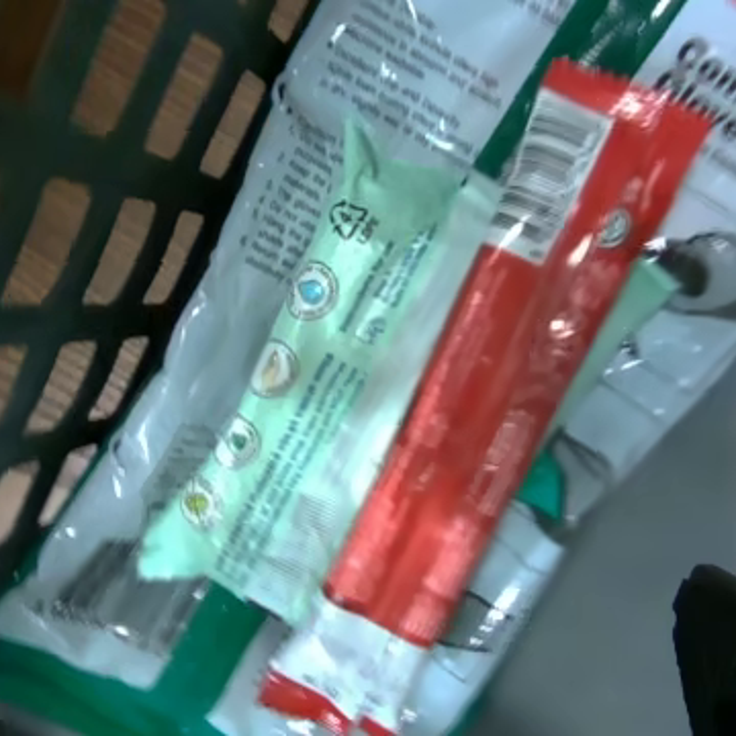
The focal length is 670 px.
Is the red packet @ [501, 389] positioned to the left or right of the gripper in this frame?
right
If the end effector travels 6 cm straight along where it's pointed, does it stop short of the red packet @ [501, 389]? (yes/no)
no
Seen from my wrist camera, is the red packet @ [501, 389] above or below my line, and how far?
1.0 cm up
